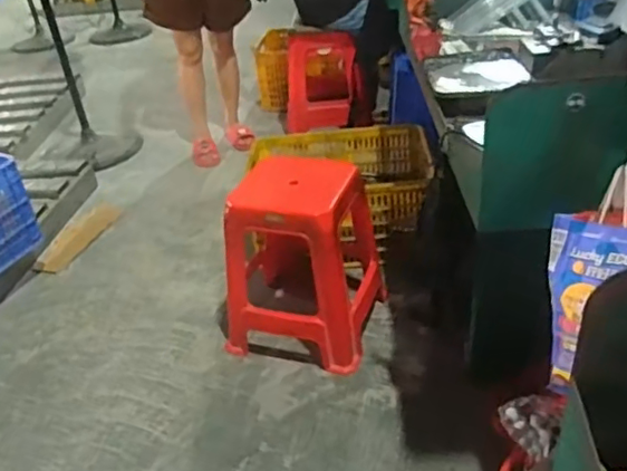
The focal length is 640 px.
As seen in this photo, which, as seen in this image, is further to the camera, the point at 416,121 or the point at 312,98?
the point at 312,98

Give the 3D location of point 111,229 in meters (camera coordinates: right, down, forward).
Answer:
(-0.776, -0.024, 2.455)

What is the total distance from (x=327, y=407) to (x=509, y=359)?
456mm

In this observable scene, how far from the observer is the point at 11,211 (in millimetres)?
1956

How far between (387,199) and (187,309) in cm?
70.2

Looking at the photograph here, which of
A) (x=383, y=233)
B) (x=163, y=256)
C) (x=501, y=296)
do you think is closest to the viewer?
(x=501, y=296)

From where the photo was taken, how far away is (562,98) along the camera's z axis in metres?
0.885

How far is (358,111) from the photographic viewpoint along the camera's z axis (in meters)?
2.698

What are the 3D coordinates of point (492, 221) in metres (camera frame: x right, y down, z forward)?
(0.280, -0.022, 1.001)

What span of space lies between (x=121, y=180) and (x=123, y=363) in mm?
1126

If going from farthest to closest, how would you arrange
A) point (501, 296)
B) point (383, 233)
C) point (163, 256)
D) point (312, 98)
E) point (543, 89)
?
point (312, 98) → point (163, 256) → point (383, 233) → point (501, 296) → point (543, 89)

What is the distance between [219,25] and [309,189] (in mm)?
1423

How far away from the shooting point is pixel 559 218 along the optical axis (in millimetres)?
996

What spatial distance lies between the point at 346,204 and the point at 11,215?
1.068 m

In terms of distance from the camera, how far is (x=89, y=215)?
250.7 cm

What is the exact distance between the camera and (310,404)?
160.8cm

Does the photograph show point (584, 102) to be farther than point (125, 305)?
No

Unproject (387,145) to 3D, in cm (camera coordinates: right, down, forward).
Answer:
(26.0, -31.5, 224.7)

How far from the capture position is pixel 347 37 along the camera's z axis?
2.587 metres

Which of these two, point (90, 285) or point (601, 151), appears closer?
point (601, 151)

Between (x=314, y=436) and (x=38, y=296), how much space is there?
1.102 meters

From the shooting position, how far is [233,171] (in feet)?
8.871

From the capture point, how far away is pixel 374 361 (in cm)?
171.0
